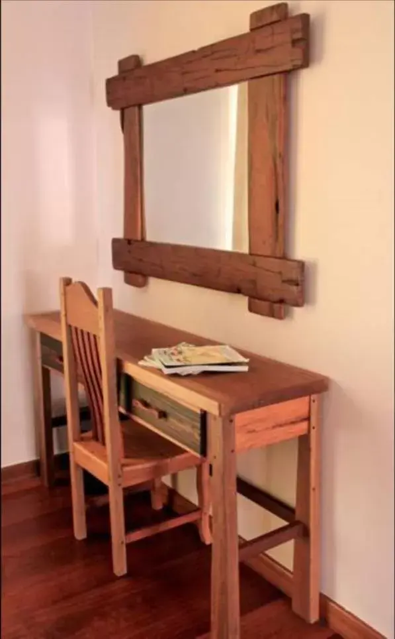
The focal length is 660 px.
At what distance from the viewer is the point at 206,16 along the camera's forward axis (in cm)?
217

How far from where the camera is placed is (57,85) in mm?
2539

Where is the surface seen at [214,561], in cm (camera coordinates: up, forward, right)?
(-64, 175, 4)

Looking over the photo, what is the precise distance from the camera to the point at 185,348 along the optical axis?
6.72ft

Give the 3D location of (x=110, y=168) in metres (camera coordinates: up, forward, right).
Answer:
(0.64, 2.80, -0.37)

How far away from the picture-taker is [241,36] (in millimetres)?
1975

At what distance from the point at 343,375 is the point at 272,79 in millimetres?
859

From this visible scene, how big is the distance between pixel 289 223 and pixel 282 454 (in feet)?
2.33

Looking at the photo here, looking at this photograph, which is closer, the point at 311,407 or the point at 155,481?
the point at 311,407

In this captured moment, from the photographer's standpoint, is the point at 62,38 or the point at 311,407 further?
the point at 62,38

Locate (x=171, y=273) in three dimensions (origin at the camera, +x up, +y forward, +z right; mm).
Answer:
(170, 2447, -96)

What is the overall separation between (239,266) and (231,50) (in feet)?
2.17

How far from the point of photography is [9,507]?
262 cm

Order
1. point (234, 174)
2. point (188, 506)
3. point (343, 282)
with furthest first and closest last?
point (188, 506) → point (234, 174) → point (343, 282)

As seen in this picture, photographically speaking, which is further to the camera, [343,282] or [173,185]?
[173,185]

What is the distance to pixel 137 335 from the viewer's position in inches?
94.7

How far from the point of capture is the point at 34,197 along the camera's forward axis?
2418mm

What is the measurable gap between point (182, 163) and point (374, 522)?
137cm

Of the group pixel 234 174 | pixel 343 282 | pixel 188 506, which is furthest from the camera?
pixel 188 506

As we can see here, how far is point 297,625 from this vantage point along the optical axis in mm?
1933

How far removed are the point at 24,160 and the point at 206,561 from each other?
1477mm

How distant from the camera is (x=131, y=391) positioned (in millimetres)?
2080

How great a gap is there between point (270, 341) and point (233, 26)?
3.23 ft
